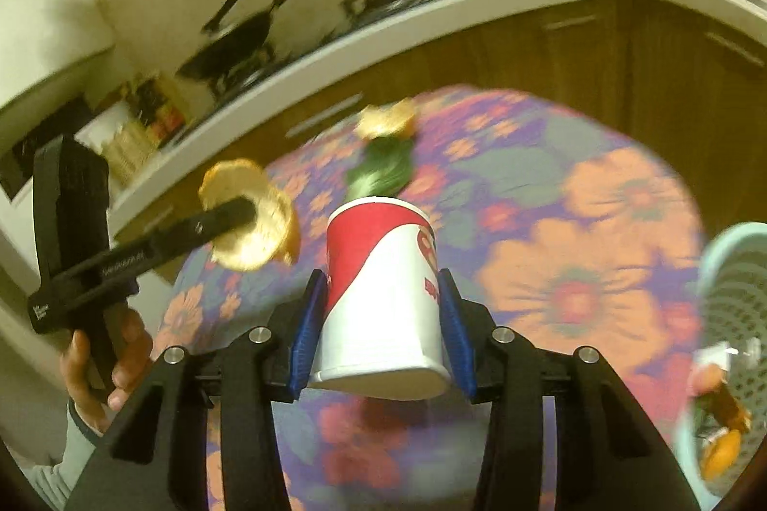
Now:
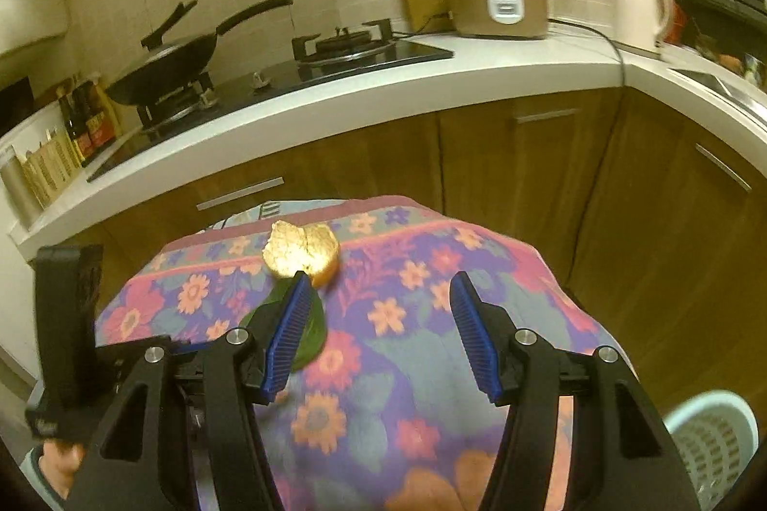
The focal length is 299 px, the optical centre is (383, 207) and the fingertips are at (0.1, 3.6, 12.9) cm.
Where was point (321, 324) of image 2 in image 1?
[411, 164]
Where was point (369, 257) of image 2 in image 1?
[441, 121]
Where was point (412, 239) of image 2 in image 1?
[472, 105]
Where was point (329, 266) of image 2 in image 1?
[410, 126]
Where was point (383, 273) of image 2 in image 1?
[453, 127]
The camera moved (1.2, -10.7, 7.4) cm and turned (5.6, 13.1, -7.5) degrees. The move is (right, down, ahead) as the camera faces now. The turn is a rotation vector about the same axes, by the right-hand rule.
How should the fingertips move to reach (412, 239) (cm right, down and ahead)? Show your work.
Match in image 1: (472, 105)
Lens distortion: too large to triangulate
Estimated depth ≈ 27.9 cm
Right of the camera = (x − centre x) × depth / focal length = (412 − 383) × 27.9 / 299 = 2.7 cm
Down from the camera = (y − centre y) × depth / focal length = (239 − 207) × 27.9 / 299 = 3.0 cm
Offset = (right, down, depth) − fingertips = (2.7, 3.0, 27.9) − (0.1, 3.6, 12.9) = (2.6, -0.6, 15.0) cm
Would closing now pinch that exact spot? no
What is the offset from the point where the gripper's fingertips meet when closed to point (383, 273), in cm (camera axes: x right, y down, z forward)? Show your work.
Match in image 1: (453, 127)
Lens distortion: small
Without the rotation = (453, 127) rotated by (-5.6, -13.1, 7.5) degrees = (390, 164)
Shift in y = 164 − 273 = -109 px
Pixels from centre = 164 − 207 = -43 px
Depth = (focal length × move down − pixels from centre × move ahead) / shift = (299 × (-10.7) − (-43) × 7.4) / (-109) = (-3199.3 − (-318.2)) / (-109) = -2881.1 / (-109) = 26.4 cm
Right of the camera ≈ 0.0 cm
Down from the camera ≈ 6.0 cm
Offset = (right, down, depth) − fingertips = (0.0, 6.0, 26.4) − (0.1, 3.6, 12.9) = (-0.1, 2.4, 13.5) cm
Would closing now pinch that exact spot? no
